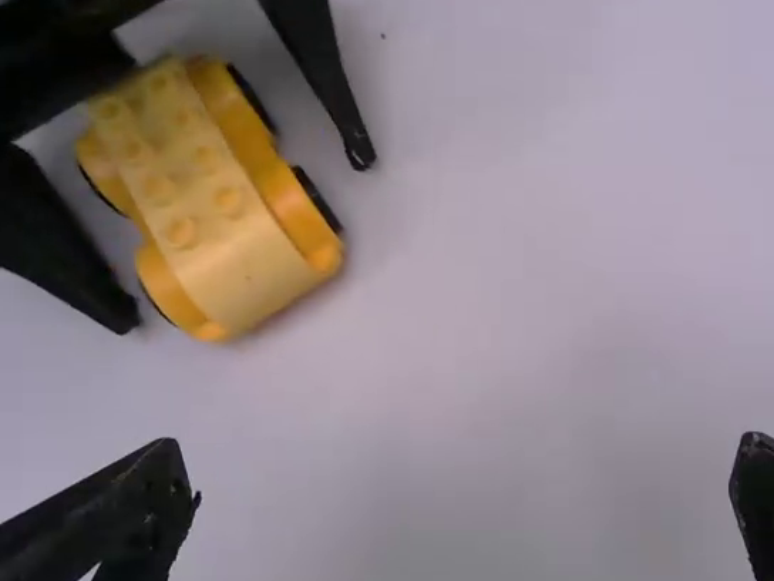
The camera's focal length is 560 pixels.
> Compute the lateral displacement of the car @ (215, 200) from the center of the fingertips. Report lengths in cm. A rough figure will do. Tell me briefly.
7 cm left, more or less.
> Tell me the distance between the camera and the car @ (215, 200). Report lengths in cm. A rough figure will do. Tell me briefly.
It's about 16 cm away.
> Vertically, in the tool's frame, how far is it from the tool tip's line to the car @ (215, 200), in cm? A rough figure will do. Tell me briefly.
Around 2 cm up, I think.
